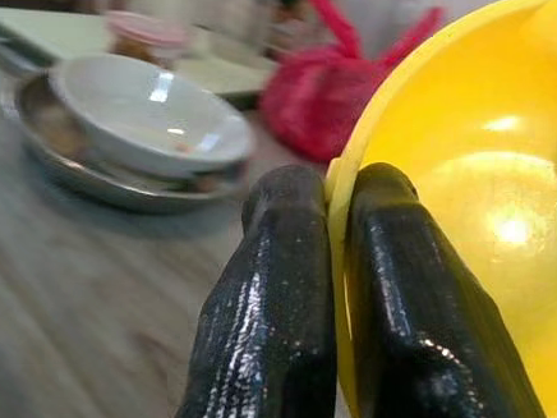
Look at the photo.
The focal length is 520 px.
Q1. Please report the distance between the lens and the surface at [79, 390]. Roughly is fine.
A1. 229 millimeters

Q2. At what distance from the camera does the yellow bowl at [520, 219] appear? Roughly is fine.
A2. 135 millimeters

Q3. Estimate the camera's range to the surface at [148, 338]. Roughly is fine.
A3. 265 millimeters

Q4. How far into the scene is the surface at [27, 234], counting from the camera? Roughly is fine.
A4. 305 millimeters

